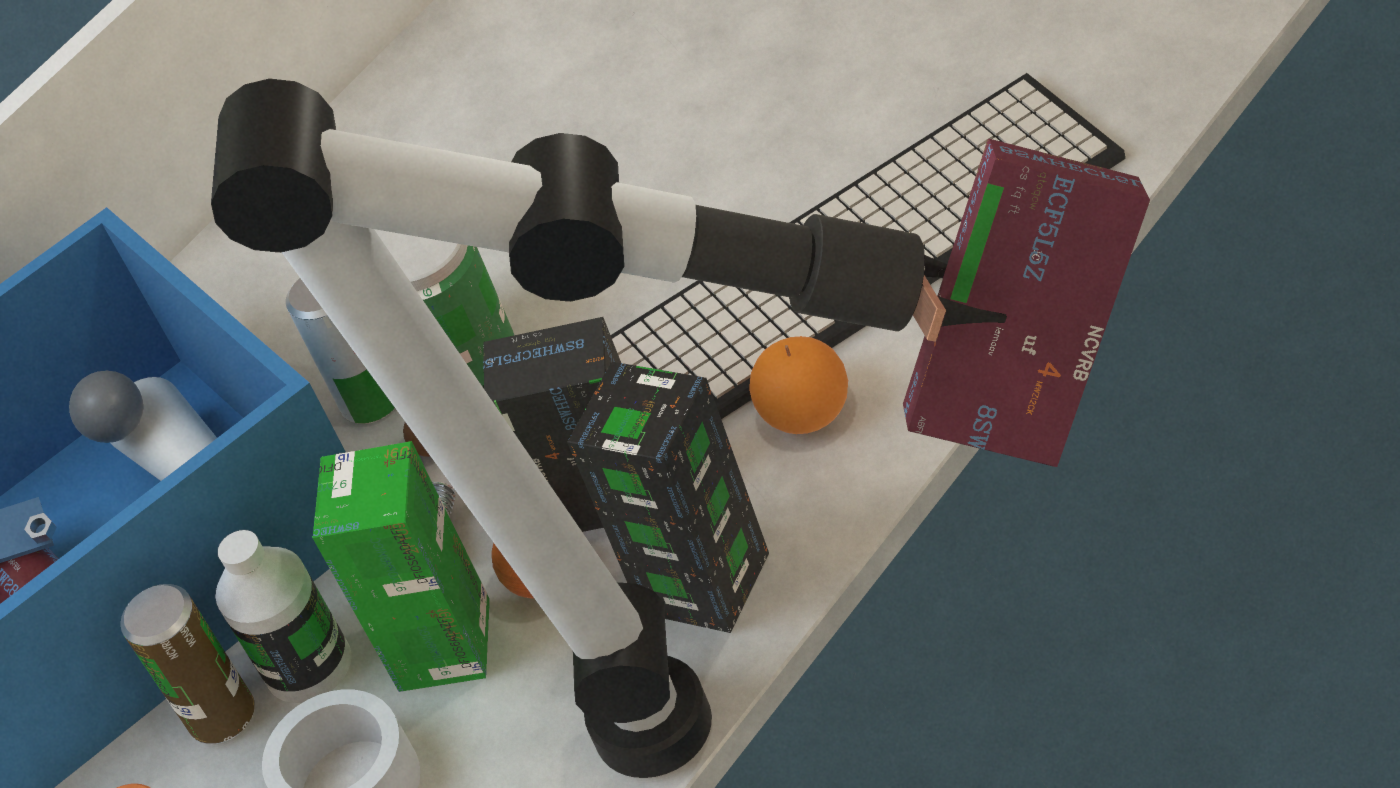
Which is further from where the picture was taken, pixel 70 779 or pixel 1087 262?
pixel 70 779

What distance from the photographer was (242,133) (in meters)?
1.447

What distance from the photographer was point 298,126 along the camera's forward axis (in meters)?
1.453

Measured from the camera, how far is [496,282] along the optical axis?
222.2 centimetres

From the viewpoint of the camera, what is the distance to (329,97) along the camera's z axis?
2.425 meters

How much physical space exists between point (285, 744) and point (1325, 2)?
1056mm

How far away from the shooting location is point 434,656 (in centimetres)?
193.0

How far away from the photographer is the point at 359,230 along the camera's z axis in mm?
1502

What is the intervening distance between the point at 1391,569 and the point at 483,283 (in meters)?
0.991

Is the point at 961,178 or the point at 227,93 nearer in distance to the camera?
the point at 961,178

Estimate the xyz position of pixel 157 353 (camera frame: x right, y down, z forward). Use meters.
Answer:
(-0.450, -0.034, 2.226)

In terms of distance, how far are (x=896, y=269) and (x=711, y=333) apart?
0.571m

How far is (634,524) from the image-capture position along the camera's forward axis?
1.860 metres

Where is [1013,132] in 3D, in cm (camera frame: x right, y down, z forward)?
(25.3, -21.1, 216.8)

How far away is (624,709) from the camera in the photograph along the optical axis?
1.806 meters

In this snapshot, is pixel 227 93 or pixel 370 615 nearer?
pixel 370 615

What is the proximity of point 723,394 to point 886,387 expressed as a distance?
0.411 ft
